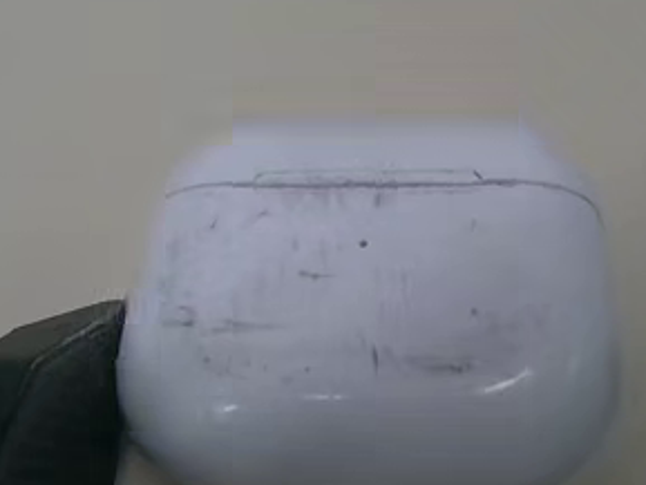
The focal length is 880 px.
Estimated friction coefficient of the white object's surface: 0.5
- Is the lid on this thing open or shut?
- The lid is shut.
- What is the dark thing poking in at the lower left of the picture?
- It looks like the dark tip of a gripper finger.
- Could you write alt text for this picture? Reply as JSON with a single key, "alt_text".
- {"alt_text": "Close-up of a scuffed white earbud case against a plain beige-grey background, with a dark gripper tip at the left edge."}
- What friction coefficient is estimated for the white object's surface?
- The estimated friction coefficient is 0.5.
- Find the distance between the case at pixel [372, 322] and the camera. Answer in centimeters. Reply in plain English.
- From the look of it, the case at pixel [372, 322] is 8.0 centimetres from the camera.
